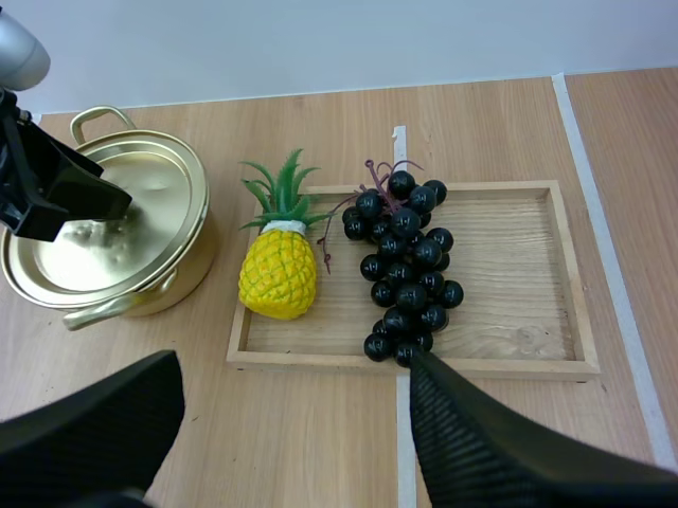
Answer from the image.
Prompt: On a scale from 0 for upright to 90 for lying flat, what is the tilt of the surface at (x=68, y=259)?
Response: 82 degrees

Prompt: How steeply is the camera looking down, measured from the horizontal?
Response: 61 degrees

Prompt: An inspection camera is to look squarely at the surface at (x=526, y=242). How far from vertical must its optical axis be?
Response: 0 degrees

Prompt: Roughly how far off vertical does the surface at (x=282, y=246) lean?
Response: 67 degrees

